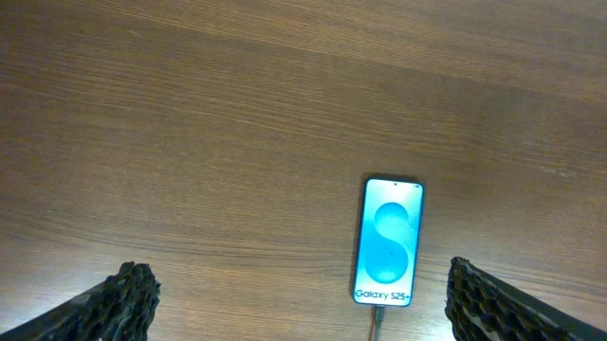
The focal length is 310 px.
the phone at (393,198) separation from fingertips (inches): 12.2
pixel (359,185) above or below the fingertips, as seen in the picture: above
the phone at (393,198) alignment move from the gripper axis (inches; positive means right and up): [4.4, -5.0]
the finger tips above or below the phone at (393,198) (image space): below
